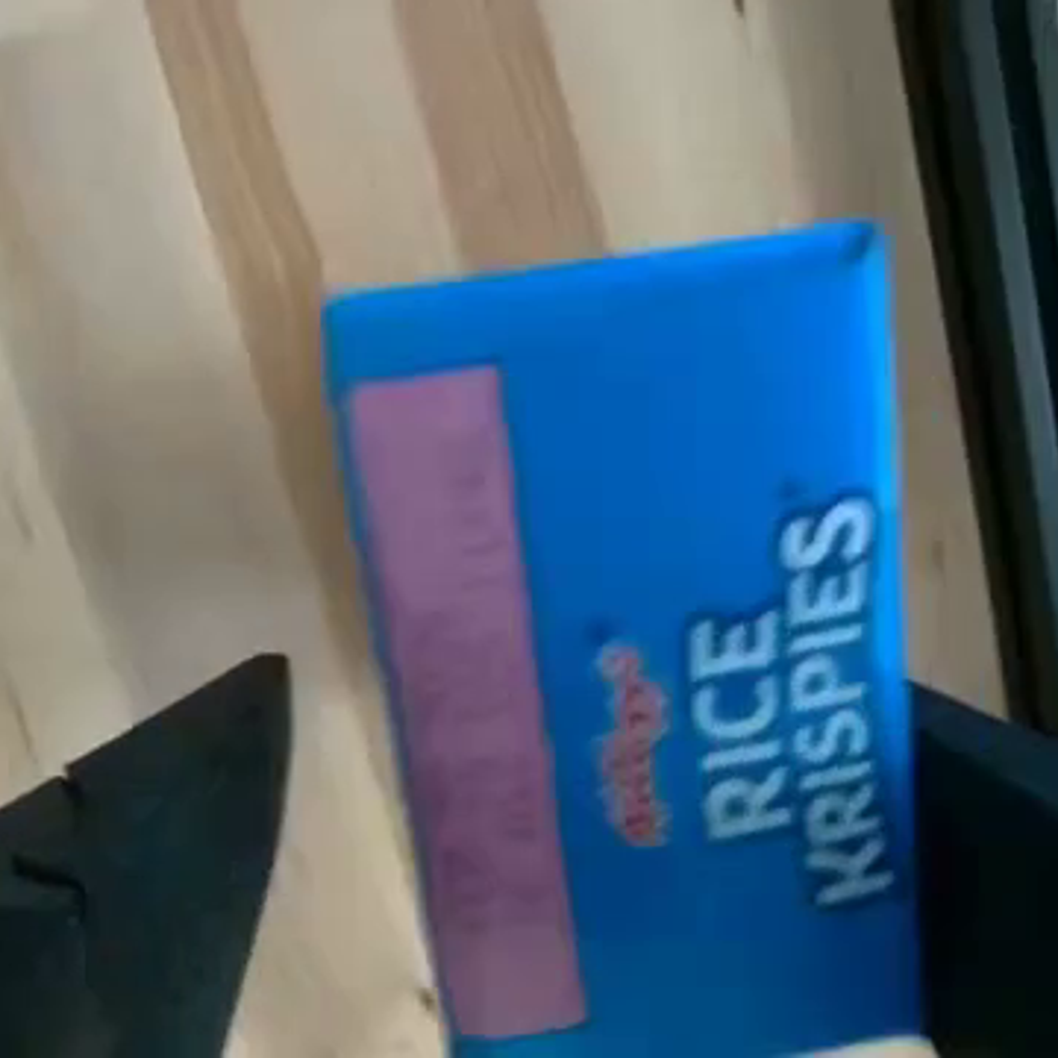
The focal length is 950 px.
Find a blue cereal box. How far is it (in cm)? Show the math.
Position in the image: (615, 415)
Edge pixels: (392, 700), (901, 625)
Span in the image = √((901 − 392)² + (700 − 625)²) = 514 px
Real span ≈ 3.9 cm
Distance = focal length × real span / span in the image = 950 × 3.9 / 514 = 7.2 cm
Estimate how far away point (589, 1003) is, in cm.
7.6
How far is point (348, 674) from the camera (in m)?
0.195
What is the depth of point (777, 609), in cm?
7.1
